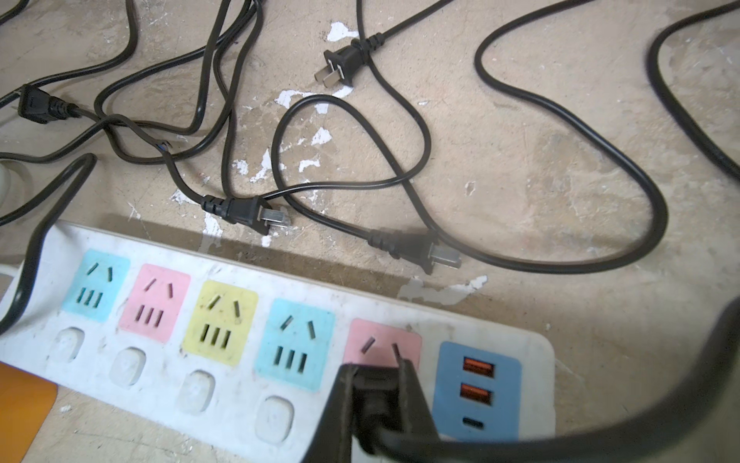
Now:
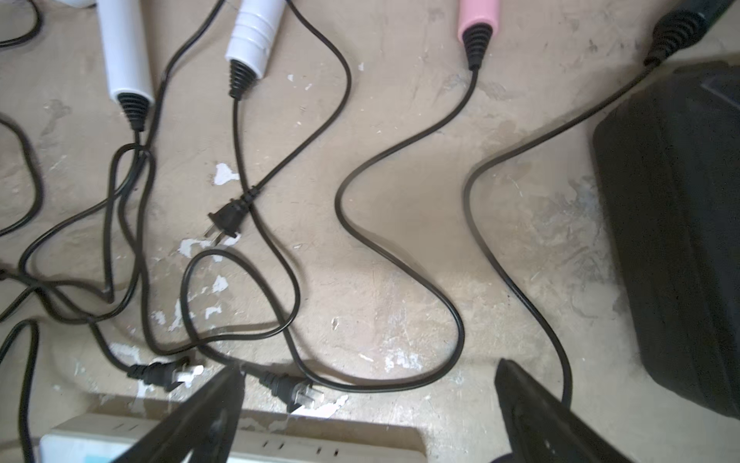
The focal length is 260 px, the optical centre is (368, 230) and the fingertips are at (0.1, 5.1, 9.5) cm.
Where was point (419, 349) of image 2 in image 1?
[595, 228]
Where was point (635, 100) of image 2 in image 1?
out of view
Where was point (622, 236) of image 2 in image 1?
out of view
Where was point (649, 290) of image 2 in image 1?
out of view
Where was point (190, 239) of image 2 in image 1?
[292, 91]
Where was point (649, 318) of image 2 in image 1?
out of view
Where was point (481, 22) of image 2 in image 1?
out of view
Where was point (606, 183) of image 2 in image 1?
out of view
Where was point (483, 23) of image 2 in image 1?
out of view
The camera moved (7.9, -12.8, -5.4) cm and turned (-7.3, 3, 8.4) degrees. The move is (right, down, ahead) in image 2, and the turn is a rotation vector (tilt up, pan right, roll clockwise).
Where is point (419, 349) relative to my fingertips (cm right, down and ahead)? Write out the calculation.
In image 1: (595, 228)
Lens distortion: small
With the camera's turn undone = (595, 228) rotated by (7.3, -3, -8.4) degrees = (571, 164)
Parallax in y = 164 - 349 = -185 px
Pixels from centre = 164 - 230 = -66 px
Depth = (focal length × move down - pixels from centre × move ahead) / parallax = (260 × (-12.8) - (-66) × (-5.4)) / (-185) = (-3328 - 356.4) / (-185) = -3684.4 / (-185) = 19.9 cm
Right of the camera ≈ 4.0 cm
Down from the camera ≈ 8.5 cm
From the fingertips = (right, down, depth) - fingertips = (4.0, 8.5, 19.9) - (0.1, 5.1, 9.5) = (3.9, 3.4, 10.4) cm
Is that point where the fingertips would close? no
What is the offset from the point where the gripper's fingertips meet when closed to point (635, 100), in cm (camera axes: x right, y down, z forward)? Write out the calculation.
In image 1: out of view, so can't triangulate
Depth ≈ 17.4 cm
Right of the camera ≈ 18.0 cm
Down from the camera ≈ -8.2 cm
From the fingertips = (right, down, depth) - fingertips = (18.0, -8.2, 17.4) - (0.1, 5.1, 9.5) = (17.9, -13.3, 7.9) cm
Is that point where the fingertips would close? no
